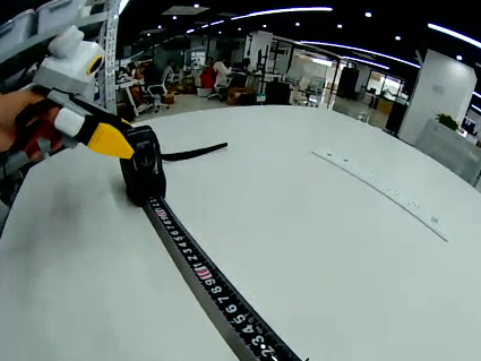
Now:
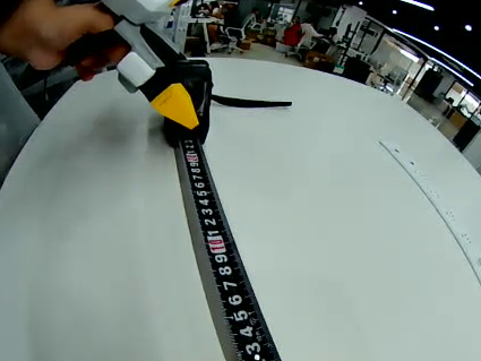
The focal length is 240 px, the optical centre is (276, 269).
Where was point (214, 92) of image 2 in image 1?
[162, 151]
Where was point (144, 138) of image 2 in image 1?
[112, 204]
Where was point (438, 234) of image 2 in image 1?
[387, 211]
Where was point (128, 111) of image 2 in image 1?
[91, 182]
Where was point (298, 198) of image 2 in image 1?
[256, 219]
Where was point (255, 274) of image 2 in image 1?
[239, 284]
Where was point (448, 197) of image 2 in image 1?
[389, 178]
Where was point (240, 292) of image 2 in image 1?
[233, 302]
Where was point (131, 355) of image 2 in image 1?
out of view
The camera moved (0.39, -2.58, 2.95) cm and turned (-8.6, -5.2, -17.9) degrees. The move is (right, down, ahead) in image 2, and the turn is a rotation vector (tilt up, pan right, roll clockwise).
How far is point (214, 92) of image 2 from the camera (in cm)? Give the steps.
In image 1: (162, 151)
Lens distortion: too large to triangulate
Depth by eye ≈ 29.1 cm
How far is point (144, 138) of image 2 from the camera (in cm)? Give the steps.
In image 1: (112, 204)
Lens distortion: too large to triangulate
Depth by eye ≈ 20.1 cm
